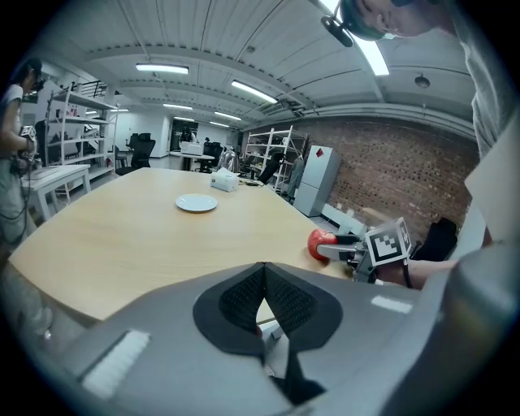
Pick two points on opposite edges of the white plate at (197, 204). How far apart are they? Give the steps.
True size ≈ 14.9 cm
Opposite edges: (175, 203), (217, 203)
Size in pixels = 217 − 175 = 42 px
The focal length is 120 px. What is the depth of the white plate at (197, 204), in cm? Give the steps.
Depth = focal length × true size / size in pixels = 120 × 14.9 / 42 = 42.6 cm
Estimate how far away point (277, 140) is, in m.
3.923
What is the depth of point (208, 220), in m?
0.351
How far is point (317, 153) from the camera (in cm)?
228.7
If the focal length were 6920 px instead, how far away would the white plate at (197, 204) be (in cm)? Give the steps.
Depth = focal length × true size / size in pixels = 6920 × 14.9 / 42 = 2455.0 cm
